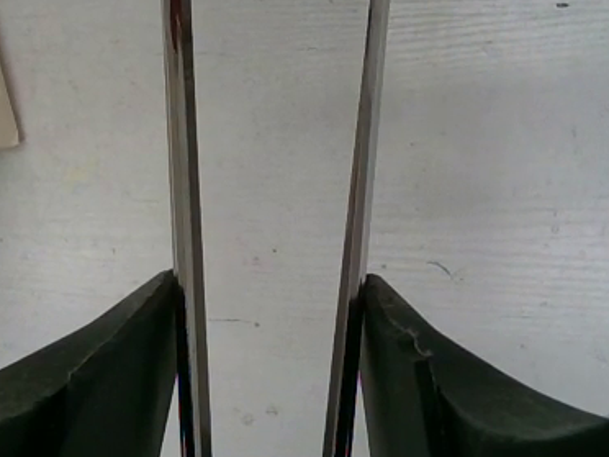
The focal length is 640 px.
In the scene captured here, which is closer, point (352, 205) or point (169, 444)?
point (352, 205)

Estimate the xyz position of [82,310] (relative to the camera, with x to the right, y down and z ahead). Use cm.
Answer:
(-12.2, 4.5, 35.3)

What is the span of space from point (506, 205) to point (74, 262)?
0.737ft

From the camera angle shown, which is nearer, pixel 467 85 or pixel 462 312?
pixel 467 85

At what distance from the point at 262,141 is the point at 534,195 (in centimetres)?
12.4

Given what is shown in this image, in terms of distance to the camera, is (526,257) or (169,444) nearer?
(526,257)

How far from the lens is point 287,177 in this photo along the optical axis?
0.304 m

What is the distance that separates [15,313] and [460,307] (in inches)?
9.75

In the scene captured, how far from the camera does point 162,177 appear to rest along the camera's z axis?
1.050 ft

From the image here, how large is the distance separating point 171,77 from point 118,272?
0.108m

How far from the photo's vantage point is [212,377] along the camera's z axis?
1.121 ft

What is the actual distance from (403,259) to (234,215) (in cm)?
8.4

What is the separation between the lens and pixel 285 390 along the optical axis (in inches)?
13.09

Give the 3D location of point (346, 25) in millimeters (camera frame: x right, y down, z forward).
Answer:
(18, -89, 279)

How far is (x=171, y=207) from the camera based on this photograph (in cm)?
32.3

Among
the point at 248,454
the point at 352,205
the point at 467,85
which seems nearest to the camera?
the point at 467,85

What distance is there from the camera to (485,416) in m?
0.070

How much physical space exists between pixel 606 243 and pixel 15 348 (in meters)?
0.319

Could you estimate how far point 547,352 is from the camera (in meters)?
0.293

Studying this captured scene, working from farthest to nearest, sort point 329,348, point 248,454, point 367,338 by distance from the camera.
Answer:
point 248,454, point 329,348, point 367,338

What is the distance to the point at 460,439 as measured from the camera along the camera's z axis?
2.47 inches

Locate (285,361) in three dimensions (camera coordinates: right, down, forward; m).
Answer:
(-0.010, 0.067, 0.328)

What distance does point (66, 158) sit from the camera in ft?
1.088
